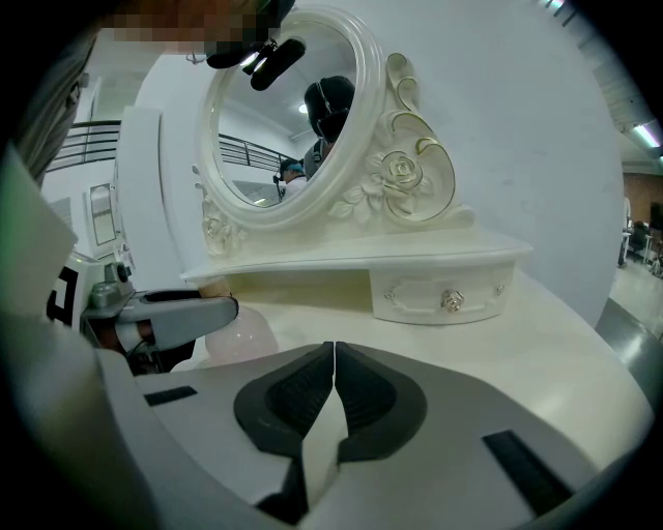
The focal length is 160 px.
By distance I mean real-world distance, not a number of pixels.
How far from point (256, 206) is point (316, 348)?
1.205ft

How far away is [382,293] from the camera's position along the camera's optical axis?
0.17 m

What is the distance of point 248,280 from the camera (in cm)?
38.9

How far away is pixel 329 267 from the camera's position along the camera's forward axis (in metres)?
0.17

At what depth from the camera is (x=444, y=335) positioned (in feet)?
0.47

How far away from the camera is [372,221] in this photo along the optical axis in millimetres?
258

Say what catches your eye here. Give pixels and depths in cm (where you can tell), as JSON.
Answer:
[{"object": "pink bottle", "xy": [240, 336]}, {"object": "small drawer", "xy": [445, 295], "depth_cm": 13.7}]

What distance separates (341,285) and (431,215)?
0.630 feet

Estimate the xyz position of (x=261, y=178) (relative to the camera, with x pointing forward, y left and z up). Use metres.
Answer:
(3.718, 1.958, 2.374)

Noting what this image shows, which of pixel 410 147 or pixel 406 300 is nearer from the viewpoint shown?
pixel 406 300

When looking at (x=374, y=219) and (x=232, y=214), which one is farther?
(x=232, y=214)

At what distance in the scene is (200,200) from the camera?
1.395ft

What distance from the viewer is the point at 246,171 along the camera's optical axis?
11.063 feet

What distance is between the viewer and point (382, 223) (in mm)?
253

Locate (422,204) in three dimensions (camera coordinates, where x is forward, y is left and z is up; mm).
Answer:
(216, -139, 96)

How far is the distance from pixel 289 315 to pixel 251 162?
481.1 cm

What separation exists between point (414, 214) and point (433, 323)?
0.540ft

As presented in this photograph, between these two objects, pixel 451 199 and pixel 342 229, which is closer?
pixel 451 199
